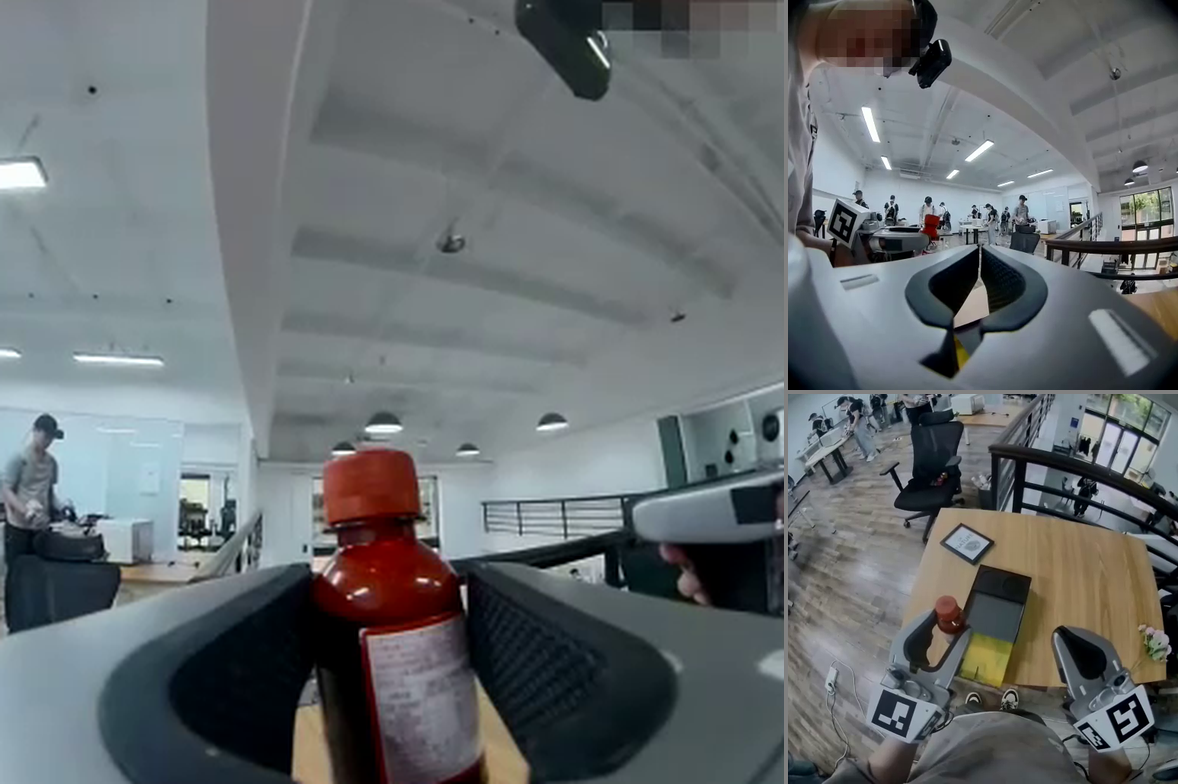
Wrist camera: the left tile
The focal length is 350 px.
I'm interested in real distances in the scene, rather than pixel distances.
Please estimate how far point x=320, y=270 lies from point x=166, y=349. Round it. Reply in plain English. My estimate is 11 ft.
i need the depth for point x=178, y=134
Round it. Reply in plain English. Depth: 7 ft.
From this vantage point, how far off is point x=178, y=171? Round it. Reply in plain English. That's 8 ft.
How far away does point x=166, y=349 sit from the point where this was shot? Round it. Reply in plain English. Around 17 ft.
